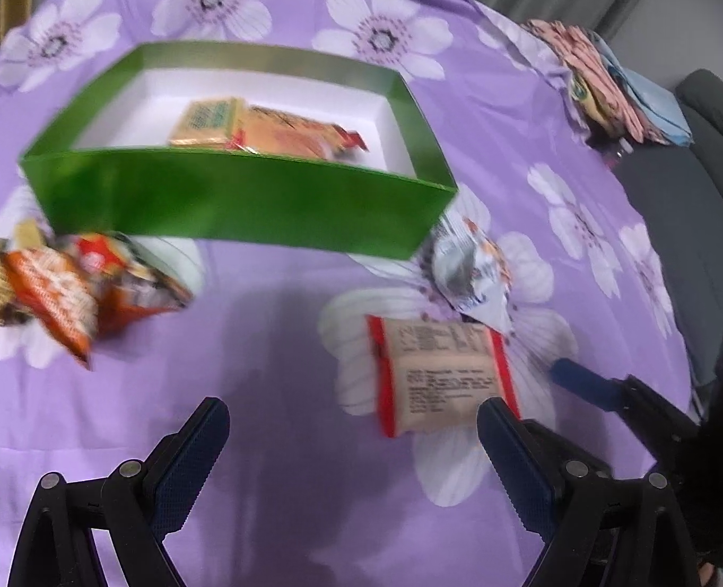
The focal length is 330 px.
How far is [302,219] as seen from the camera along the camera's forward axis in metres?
0.185

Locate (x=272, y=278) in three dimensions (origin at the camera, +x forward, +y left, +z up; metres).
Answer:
(0.191, 0.053, 0.009)

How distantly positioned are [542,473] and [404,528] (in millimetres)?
106

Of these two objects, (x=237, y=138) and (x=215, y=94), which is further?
(x=215, y=94)

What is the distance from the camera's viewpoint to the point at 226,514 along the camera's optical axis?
113 mm

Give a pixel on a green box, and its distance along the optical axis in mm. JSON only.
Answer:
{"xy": [231, 199], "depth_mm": 164}

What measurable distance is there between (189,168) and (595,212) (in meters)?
0.642

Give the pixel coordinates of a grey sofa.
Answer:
(718, 199)

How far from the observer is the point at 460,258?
19.3 cm

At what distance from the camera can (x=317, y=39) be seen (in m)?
0.411

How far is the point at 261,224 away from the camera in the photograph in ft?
0.607

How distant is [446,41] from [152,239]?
1.853 ft

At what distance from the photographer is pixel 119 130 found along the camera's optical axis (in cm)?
21.4

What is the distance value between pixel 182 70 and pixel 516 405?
0.409 meters

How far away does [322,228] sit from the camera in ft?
0.638

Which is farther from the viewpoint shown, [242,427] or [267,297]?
[267,297]

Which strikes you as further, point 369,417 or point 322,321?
point 322,321

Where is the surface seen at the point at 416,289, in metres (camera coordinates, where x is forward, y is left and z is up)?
(0.217, -0.036, 0.003)

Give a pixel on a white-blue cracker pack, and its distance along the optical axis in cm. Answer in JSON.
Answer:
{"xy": [468, 269], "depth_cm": 18.5}

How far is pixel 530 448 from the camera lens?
0.073 metres
